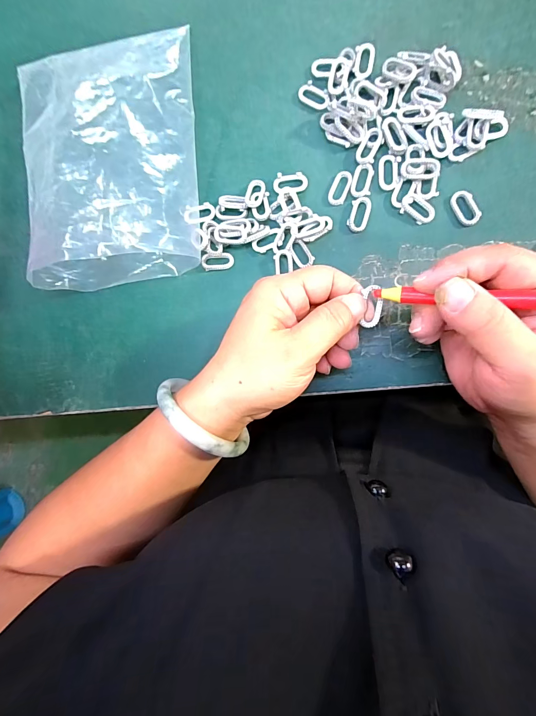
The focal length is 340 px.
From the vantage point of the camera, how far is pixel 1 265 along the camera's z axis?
290 millimetres

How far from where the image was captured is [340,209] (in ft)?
0.808

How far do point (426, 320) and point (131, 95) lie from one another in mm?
259

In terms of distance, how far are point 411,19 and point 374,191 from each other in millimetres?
127

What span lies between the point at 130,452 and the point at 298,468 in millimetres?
111

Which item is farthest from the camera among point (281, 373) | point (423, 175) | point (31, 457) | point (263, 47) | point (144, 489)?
point (31, 457)

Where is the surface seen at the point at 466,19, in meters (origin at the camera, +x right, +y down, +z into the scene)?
(0.139, -0.237, 0.236)

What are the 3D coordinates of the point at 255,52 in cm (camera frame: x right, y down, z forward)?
(-0.9, -23.5, 26.0)

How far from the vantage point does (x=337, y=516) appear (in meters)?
0.154

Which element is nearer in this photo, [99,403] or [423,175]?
[423,175]

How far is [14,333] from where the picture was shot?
28.4cm

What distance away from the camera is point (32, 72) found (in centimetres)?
26.2

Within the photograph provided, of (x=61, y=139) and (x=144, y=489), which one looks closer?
(x=144, y=489)

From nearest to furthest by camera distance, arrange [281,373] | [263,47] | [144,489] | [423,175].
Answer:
[281,373]
[144,489]
[423,175]
[263,47]

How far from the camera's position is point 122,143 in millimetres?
237

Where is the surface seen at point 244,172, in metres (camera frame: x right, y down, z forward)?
(-0.018, -0.142, 0.259)

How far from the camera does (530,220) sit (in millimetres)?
228

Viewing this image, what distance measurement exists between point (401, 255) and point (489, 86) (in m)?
0.128

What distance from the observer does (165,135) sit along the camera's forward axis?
0.244 meters

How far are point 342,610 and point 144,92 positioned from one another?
33.3 centimetres

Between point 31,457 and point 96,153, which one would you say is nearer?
point 96,153

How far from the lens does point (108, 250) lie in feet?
0.742
